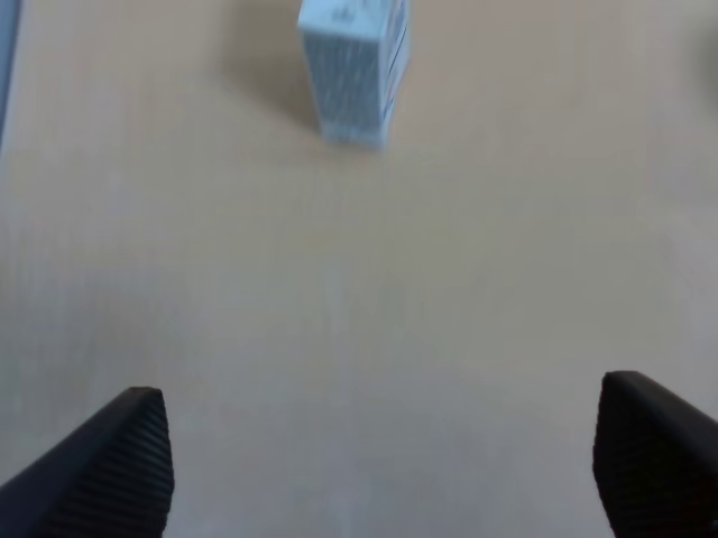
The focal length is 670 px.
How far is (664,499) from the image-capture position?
0.10m

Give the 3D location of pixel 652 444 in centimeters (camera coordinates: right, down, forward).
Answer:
(4.3, 2.5, 9.9)

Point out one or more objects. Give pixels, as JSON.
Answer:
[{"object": "milk carton", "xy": [355, 67]}]

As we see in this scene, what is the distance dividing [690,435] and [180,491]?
27.0 centimetres

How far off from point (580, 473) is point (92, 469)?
0.27 metres

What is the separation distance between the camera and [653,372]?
1.091 ft

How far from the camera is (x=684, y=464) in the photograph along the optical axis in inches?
3.59

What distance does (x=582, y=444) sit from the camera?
32.2cm

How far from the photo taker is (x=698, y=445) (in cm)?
9.0

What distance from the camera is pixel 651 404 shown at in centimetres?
10.2

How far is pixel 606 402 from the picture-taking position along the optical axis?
0.12 metres

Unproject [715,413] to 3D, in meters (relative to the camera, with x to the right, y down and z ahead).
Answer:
(0.169, 0.066, 0.322)

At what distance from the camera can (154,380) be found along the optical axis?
34.0 cm
